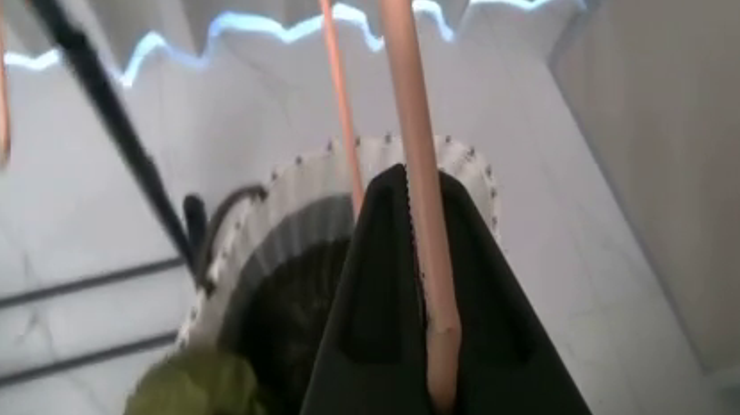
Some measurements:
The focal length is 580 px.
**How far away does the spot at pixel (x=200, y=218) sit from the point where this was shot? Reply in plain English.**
The estimated depth of the spot at pixel (x=200, y=218) from the camera is 113.5 cm.

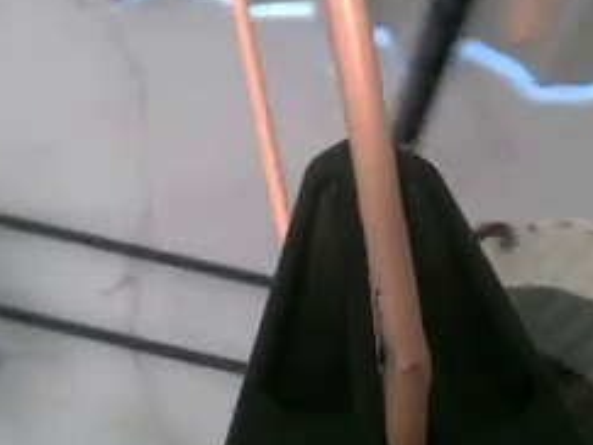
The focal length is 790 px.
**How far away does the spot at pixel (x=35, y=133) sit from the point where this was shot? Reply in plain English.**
The estimated depth of the spot at pixel (x=35, y=133) from the camera is 132.0 cm.

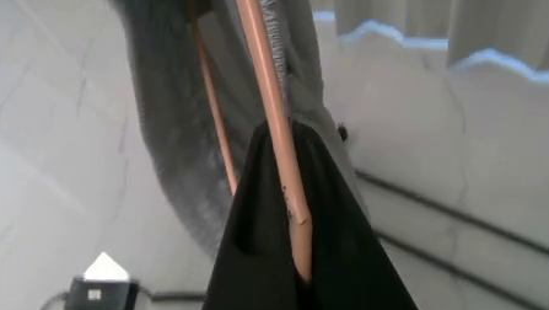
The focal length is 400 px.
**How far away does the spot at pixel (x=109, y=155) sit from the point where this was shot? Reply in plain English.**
The estimated depth of the spot at pixel (x=109, y=155) from the camera is 146.5 cm.

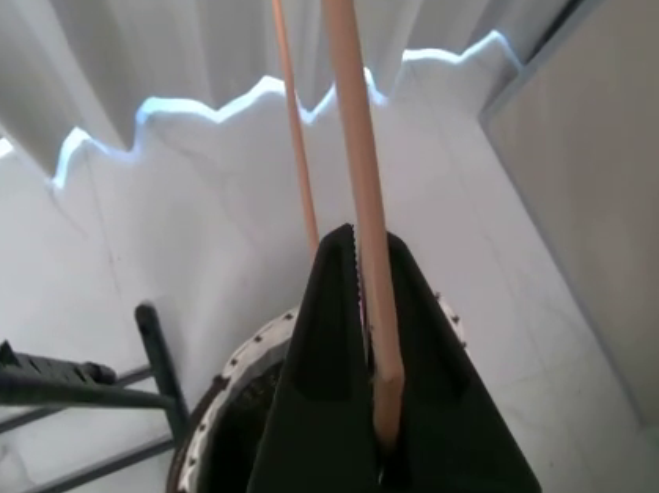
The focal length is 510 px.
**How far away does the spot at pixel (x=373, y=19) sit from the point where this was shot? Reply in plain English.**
The estimated depth of the spot at pixel (x=373, y=19) from the camera is 101.1 cm.

